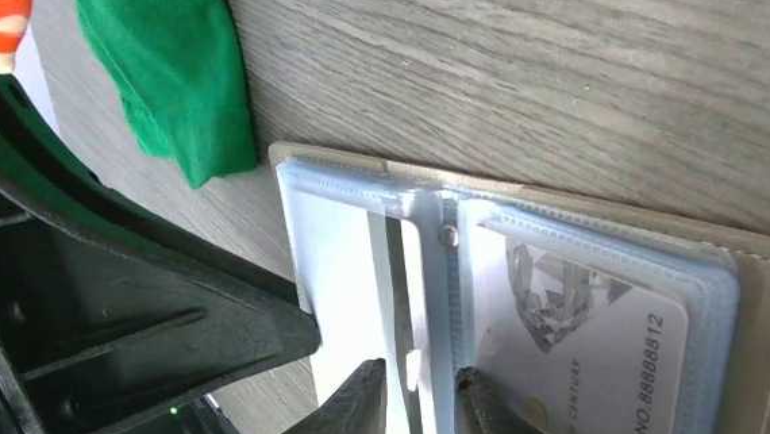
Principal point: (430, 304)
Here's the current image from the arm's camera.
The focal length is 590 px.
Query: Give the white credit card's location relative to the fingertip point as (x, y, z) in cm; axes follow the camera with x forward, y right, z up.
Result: (-3.8, 3.1, 1.3)
